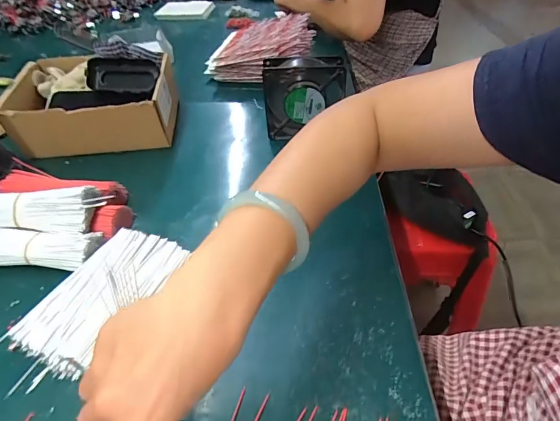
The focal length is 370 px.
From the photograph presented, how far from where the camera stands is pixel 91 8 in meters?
1.052

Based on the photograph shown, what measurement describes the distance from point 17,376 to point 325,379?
0.267m

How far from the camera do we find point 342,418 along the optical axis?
298 mm

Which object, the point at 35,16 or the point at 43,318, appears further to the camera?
the point at 35,16

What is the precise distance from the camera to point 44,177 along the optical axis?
49.7cm

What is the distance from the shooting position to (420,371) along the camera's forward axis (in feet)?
1.053

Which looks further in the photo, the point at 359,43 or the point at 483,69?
the point at 359,43

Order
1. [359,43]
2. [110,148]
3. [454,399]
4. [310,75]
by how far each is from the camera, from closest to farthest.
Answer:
[454,399]
[310,75]
[110,148]
[359,43]

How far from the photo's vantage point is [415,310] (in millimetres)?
1181

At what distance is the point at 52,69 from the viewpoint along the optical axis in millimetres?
602

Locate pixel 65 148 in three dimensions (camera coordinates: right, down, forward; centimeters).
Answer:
(-30.8, -9.0, 56.5)

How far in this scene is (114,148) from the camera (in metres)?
0.577

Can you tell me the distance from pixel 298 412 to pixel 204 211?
10.34 inches

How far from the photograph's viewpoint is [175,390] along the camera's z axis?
0.215 metres

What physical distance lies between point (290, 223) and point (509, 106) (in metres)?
0.166

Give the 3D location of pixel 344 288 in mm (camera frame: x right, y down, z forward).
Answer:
(68, 81, 391)

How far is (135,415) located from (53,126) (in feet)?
1.494

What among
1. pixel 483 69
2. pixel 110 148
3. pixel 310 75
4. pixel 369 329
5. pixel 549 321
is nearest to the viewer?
pixel 483 69

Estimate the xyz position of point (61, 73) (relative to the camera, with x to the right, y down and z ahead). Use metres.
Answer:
(-0.337, -0.214, 0.603)

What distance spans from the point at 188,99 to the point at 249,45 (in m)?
0.152

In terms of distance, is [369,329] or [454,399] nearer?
[369,329]

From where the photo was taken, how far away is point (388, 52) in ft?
3.288

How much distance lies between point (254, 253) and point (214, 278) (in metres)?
0.029
